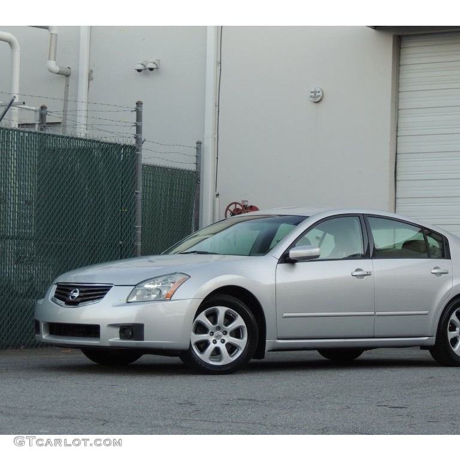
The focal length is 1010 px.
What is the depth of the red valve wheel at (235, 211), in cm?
1621.9
